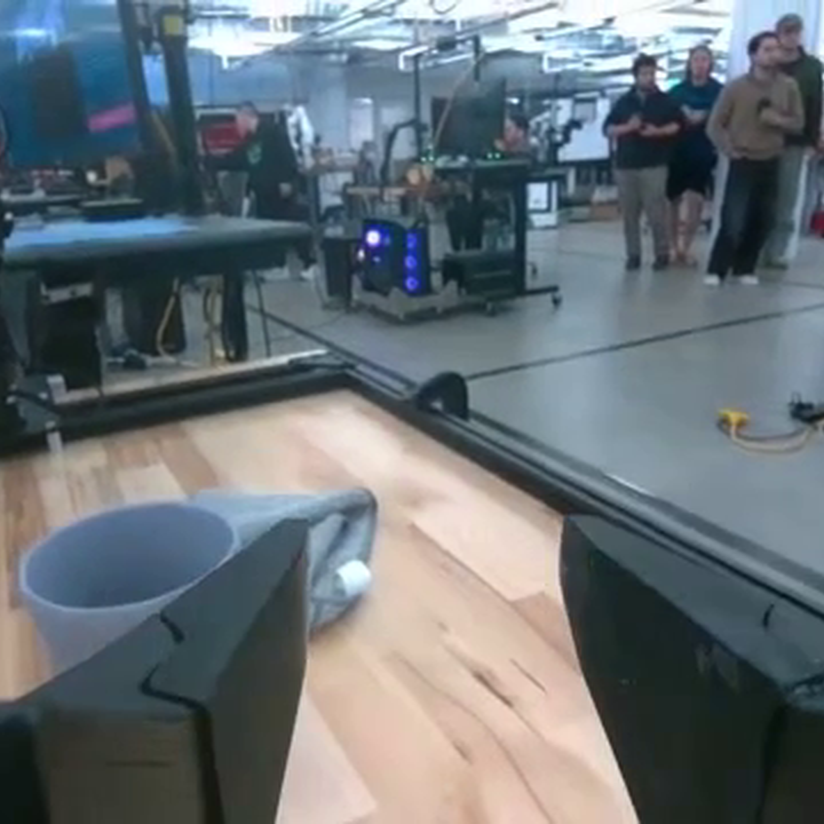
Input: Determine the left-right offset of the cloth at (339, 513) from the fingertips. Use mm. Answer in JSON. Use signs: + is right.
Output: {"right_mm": -27}
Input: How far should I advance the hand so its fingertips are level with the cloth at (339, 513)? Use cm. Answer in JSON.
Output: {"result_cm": 35.7}
